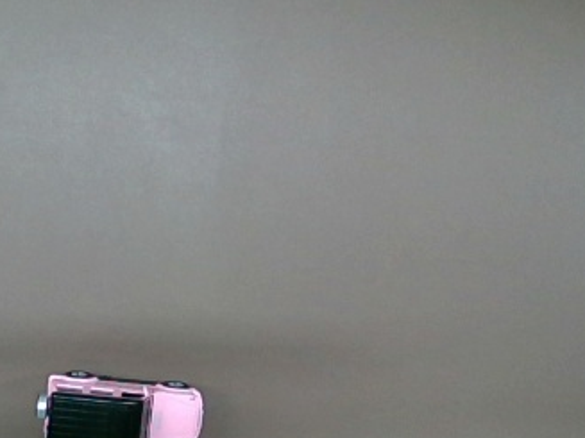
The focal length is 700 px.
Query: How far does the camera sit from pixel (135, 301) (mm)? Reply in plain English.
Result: 562 mm, roughly.
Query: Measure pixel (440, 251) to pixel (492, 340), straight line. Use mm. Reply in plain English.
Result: Approximately 93 mm.
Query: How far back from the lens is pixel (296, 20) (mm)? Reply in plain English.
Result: Pixel (296, 20) sits about 590 mm away.
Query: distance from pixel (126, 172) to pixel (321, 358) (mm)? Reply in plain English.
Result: Looks like 228 mm.
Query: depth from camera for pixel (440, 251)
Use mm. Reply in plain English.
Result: 622 mm from the camera.
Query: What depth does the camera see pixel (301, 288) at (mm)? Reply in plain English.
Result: It's about 594 mm away.
